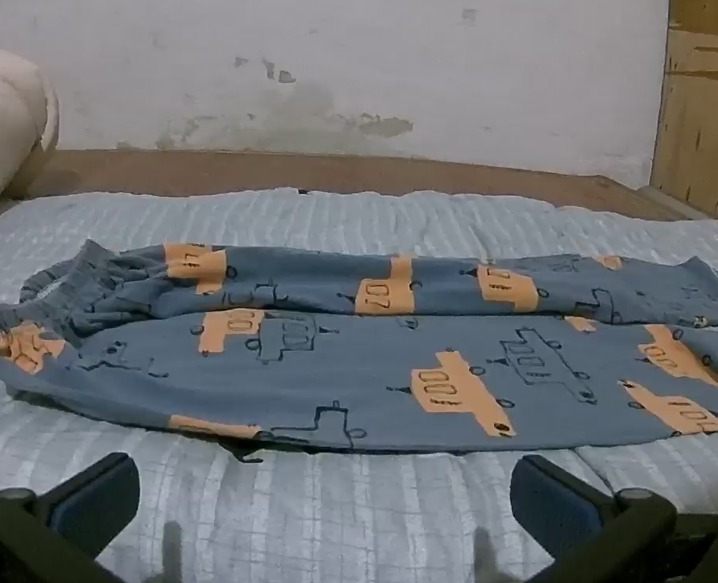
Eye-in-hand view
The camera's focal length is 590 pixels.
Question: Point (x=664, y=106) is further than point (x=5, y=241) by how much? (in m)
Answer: 0.95 metres farther.

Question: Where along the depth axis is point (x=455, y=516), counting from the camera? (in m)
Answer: Depth: 0.20 metres.

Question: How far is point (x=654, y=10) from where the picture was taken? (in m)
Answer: Approximately 1.42 metres.

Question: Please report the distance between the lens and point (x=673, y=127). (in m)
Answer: 1.45 metres.

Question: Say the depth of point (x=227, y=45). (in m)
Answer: It's roughly 1.45 metres from the lens.

